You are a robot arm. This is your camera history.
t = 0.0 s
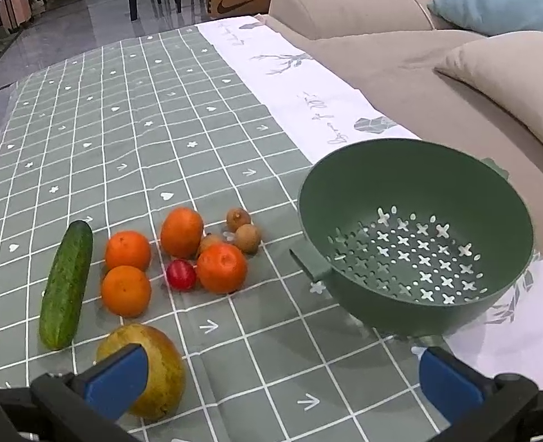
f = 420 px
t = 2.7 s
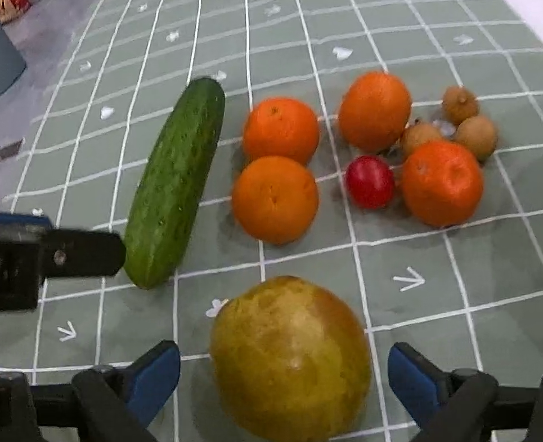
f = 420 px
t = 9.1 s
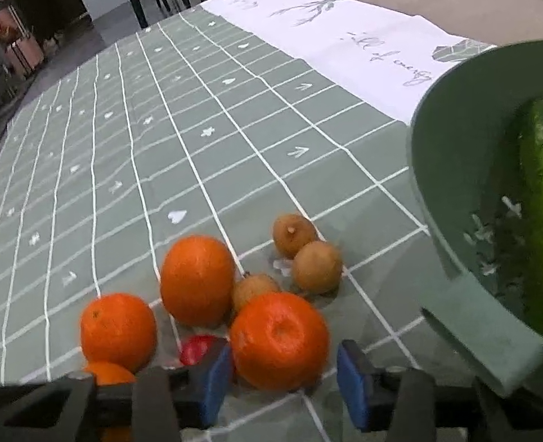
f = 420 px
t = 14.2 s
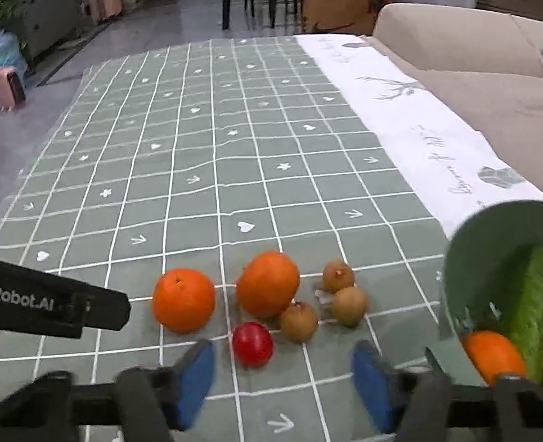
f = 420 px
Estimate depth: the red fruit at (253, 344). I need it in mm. 255 mm
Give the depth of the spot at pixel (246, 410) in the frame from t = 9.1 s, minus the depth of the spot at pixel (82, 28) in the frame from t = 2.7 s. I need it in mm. -268 mm
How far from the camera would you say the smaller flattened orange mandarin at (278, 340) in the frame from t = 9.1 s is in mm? 166 mm
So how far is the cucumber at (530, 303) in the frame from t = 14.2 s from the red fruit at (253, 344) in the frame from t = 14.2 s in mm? 178 mm
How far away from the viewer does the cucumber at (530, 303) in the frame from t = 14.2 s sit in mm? 224 mm
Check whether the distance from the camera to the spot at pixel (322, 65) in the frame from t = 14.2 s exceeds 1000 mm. no
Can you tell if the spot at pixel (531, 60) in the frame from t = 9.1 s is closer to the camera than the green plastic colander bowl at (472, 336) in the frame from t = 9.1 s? no
